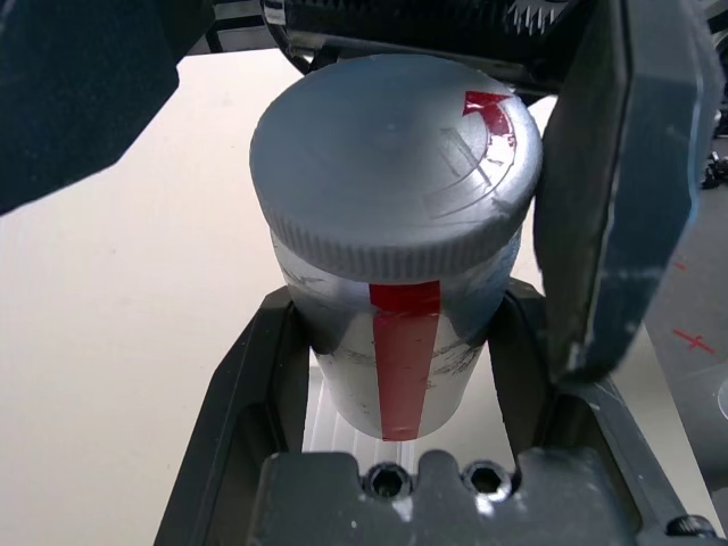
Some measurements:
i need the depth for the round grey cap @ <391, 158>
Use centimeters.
7.9 cm, roughly.
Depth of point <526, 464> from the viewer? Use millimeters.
71 mm from the camera.
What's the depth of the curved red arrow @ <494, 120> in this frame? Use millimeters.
82 mm, roughly.
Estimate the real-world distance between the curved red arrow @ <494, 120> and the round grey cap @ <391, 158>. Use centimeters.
2.1 cm
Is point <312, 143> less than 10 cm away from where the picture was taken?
yes
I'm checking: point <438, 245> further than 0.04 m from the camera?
yes
